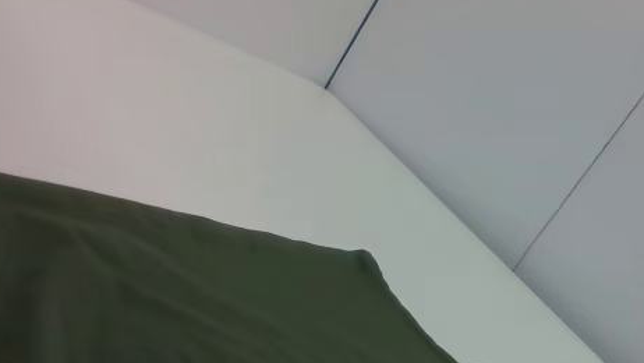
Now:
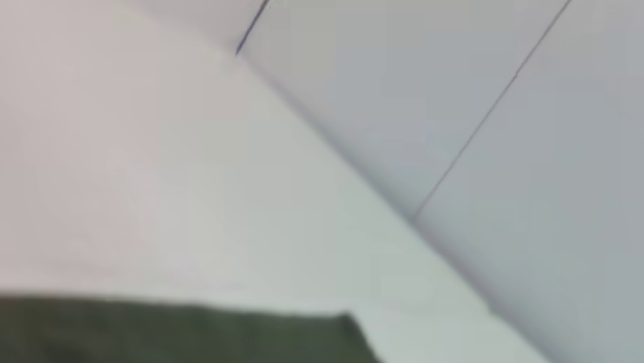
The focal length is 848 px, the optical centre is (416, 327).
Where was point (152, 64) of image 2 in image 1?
[227, 99]
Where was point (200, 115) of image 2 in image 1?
[276, 154]
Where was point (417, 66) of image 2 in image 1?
[521, 96]
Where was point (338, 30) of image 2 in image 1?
[433, 59]
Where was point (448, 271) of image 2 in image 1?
[555, 328]
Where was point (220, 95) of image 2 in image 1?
[302, 132]
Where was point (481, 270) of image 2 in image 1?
[594, 326]
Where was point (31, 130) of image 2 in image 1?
[66, 172]
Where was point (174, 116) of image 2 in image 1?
[247, 155]
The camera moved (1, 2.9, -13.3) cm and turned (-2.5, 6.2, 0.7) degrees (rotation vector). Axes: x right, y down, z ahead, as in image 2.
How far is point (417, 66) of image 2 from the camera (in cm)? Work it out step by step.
Match in image 1: (521, 96)
Lens distortion: small
Without the rotation = (521, 96) rotated by (2.5, -6.2, -0.7) degrees = (426, 57)
Disparity in x = 426 − 417 = 9 px, too small to triangulate
Depth by eye ≈ 115.2 cm
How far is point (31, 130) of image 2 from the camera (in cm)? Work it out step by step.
Match in image 1: (66, 172)
Lens distortion: small
Without the rotation = (66, 172) rotated by (2.5, -6.2, -0.7) degrees = (-53, 129)
Disparity in x = -53 − 31 = -84 px
Pixels from centre = -53 − 416 = -469 px
Depth = (focal length × move right − pixels from centre × move ahead) / disparity = (848 × 1 − (-469) × (-13.3)) / (-84) = (848 − 6237.7) / (-84) = -5389.7 / (-84) = 64.2 cm
